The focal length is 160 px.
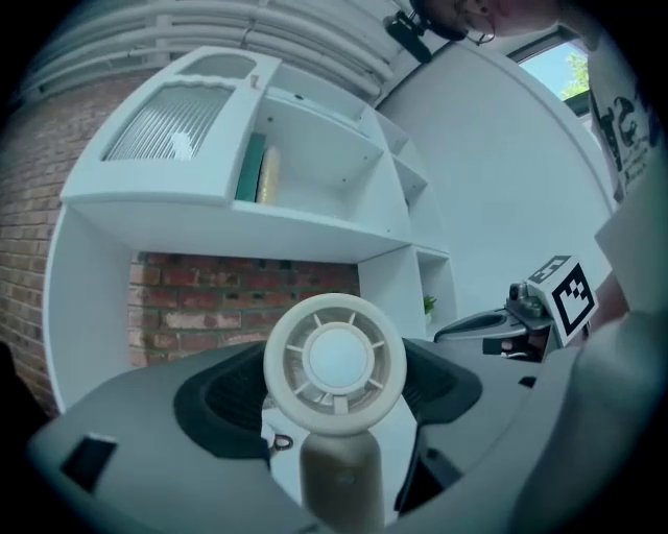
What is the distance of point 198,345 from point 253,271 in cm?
28.4

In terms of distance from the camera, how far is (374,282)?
516 millimetres

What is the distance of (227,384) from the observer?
0.05 m

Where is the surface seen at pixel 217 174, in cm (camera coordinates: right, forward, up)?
(-15.5, 16.6, 12.2)

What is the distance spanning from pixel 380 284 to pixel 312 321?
0.45 m

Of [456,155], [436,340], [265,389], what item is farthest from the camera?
[456,155]

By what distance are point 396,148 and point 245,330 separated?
109.3cm

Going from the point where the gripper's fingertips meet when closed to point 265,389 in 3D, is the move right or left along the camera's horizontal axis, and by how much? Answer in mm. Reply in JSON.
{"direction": "left", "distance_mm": 46}

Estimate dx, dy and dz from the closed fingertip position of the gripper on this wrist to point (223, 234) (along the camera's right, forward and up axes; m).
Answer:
(-0.214, 0.150, 0.113)

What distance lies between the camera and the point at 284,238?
0.31 m

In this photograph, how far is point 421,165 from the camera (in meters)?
0.64

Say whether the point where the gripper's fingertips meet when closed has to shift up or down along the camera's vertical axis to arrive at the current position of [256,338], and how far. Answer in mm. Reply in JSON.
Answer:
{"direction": "down", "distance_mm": 176}

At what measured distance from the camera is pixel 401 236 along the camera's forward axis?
0.38m

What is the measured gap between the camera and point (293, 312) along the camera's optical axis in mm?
70

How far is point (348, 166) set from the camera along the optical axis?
0.52 metres

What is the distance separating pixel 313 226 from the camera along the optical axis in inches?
10.71

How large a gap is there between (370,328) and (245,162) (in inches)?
15.63

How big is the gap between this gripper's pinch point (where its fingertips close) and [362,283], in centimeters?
46.6

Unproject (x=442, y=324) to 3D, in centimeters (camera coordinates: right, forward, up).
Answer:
(39.5, 49.2, -21.6)

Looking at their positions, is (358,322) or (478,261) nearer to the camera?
(358,322)

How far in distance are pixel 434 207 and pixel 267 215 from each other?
68.7 centimetres

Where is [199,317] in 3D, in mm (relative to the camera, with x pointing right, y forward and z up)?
(-391, 370, -152)

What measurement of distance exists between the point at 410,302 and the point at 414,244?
6.33 inches

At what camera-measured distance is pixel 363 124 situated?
1.776 ft

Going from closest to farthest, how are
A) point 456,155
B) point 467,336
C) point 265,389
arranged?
1. point 265,389
2. point 467,336
3. point 456,155

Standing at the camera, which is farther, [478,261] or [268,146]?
[478,261]

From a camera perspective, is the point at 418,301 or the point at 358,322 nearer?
the point at 358,322
